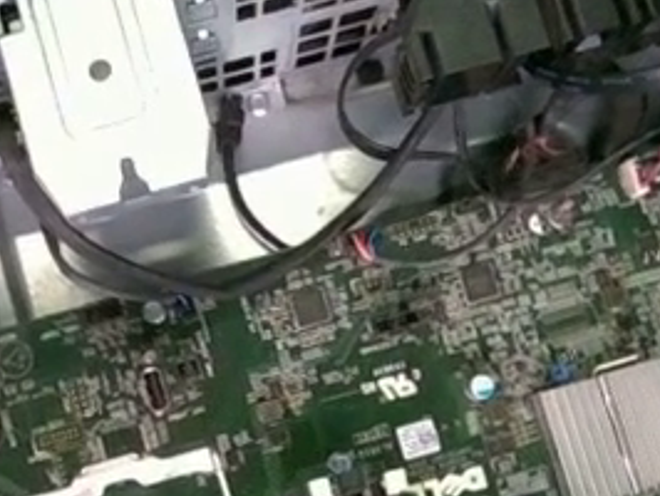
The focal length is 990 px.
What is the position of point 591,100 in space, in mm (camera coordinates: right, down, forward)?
(88, -49, 351)

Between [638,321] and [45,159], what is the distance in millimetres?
206

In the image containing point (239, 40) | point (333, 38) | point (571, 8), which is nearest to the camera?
point (571, 8)

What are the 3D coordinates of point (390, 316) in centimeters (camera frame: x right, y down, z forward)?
(2.0, 2.4, 34.0)

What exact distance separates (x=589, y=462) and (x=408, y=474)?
0.193ft

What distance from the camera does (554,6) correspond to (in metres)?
0.285

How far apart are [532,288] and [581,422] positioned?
0.159ft

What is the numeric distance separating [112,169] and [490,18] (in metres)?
0.111

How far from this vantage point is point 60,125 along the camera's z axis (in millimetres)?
260

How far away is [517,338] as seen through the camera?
0.342m

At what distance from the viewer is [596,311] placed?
34.6 centimetres

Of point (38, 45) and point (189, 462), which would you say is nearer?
point (38, 45)

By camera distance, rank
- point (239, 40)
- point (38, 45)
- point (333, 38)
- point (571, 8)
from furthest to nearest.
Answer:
point (333, 38) > point (239, 40) > point (571, 8) > point (38, 45)

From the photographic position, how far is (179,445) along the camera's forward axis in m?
0.325

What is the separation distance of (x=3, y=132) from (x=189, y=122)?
5.6cm

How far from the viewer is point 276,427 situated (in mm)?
329

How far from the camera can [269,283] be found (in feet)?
1.089

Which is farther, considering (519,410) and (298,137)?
(298,137)

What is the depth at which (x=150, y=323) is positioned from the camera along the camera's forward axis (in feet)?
1.090

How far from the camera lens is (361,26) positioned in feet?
1.122

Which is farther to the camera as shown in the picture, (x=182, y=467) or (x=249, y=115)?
(x=249, y=115)

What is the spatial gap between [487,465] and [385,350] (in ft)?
0.168

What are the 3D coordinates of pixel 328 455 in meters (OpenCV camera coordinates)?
(0.000, 0.070, 0.328)
